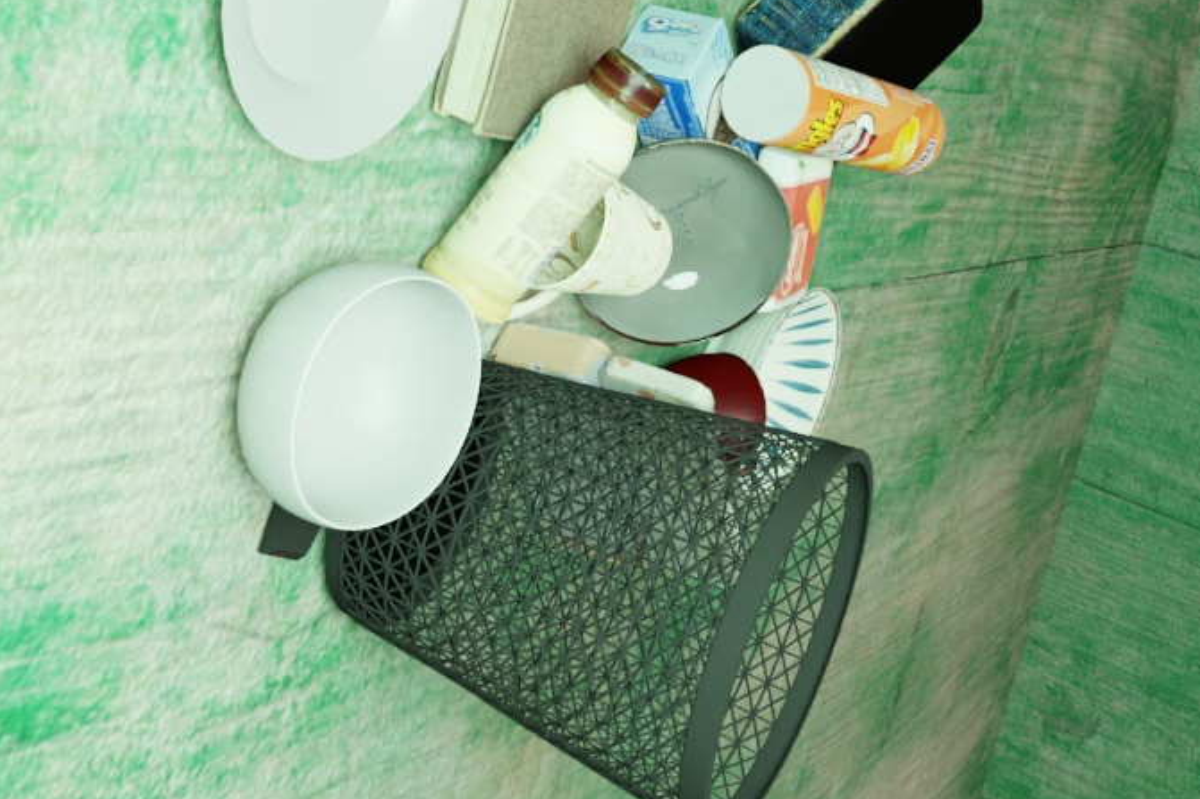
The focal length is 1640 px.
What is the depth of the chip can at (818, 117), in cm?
111.8
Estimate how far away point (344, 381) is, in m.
0.78
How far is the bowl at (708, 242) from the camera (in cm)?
106.9
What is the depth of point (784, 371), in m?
1.27
